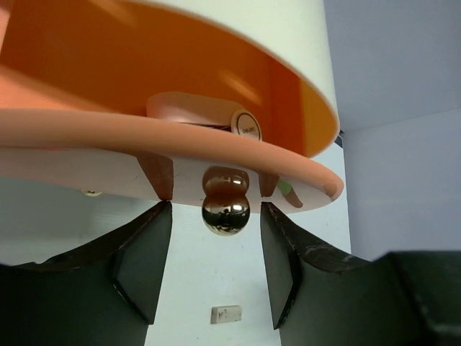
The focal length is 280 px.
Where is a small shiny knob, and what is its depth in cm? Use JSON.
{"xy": [225, 212], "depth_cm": 12.1}
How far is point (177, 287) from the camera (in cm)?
35.8
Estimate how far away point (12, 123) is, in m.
0.08
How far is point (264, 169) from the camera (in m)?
0.10
